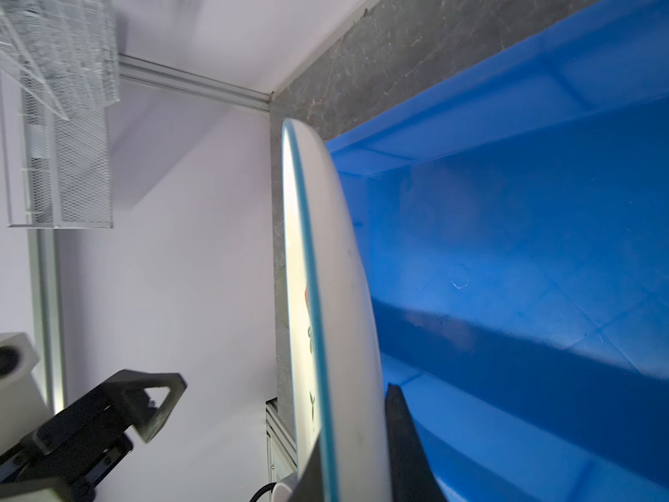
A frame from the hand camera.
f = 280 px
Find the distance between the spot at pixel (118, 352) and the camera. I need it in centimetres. Approx. 62.8 cm
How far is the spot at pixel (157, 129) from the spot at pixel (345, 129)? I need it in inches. Approx. 17.4 in
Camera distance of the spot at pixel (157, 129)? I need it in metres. Approx. 0.622 m
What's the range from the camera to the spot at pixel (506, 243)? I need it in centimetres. Approx. 21.6 cm
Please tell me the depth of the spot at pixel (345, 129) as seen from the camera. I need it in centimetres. Approx. 41.2 cm
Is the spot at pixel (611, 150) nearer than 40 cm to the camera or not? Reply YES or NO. YES
